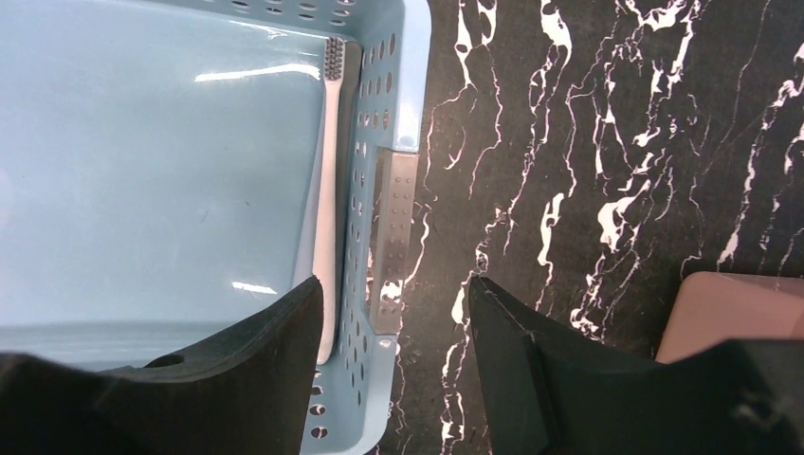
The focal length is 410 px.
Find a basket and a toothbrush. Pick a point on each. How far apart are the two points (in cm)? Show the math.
Basket: pixel (210, 190), depth: about 22.2 cm
Toothbrush: pixel (333, 54), depth: about 20.8 cm
Difference across the image: about 9.6 cm
Depth difference = 22.2 - 20.8 = 1.4 cm
Straight-line distance = sqrt(difference across the image^2 + depth difference^2) = sqrt(9.6^2 + 1.4^2) = 9.7 cm
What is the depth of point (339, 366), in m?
0.244
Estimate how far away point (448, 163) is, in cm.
25.7
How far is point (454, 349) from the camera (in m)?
0.292
